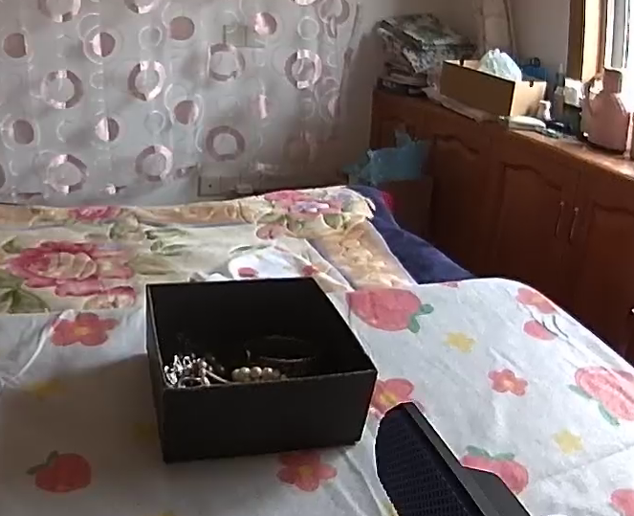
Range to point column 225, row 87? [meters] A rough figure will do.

In this image, the depth of point column 225, row 87 is roughly 2.17 m.

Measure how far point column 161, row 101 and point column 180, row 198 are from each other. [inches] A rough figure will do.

The distance separating point column 161, row 101 and point column 180, row 198 is roughly 16 in.

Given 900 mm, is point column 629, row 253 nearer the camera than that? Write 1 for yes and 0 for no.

0

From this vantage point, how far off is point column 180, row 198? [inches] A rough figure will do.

From the lens, point column 180, row 198 is about 89 in away.

